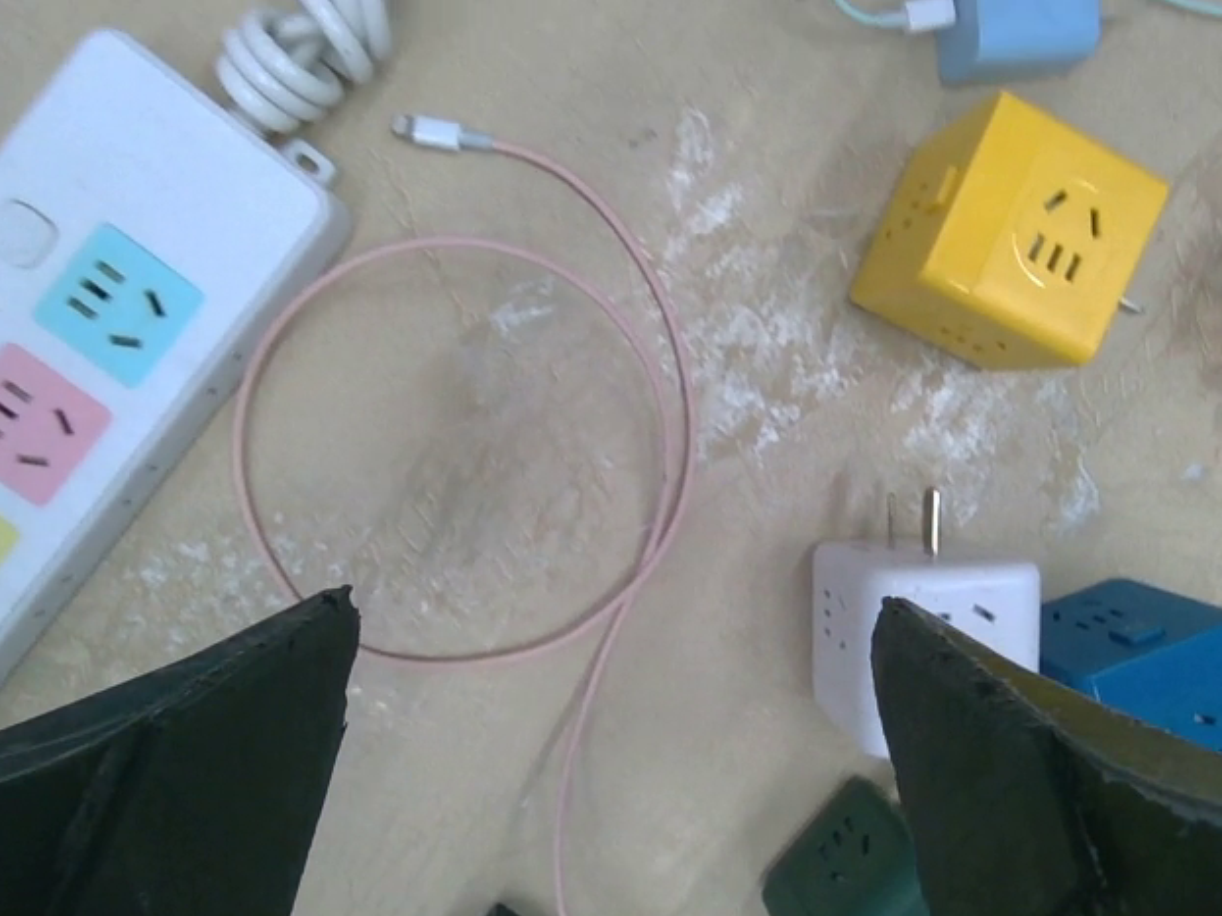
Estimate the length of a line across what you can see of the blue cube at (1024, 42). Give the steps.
Actual size ≈ 4.9 cm
Endpoints: (938, 42), (1097, 42)
Size in the image = 1097 - 938 = 159 px
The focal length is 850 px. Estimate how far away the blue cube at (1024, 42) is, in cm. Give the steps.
Distance = focal length * actual size / size in the image = 850 * 4.9 / 159 = 26.2 cm
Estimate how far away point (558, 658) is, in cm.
28.8
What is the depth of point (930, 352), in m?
0.296
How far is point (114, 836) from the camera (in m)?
0.079
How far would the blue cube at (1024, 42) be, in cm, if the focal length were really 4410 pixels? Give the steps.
Distance = focal length * actual size / size in the image = 4410 * 4.9 / 159 = 135.9 cm
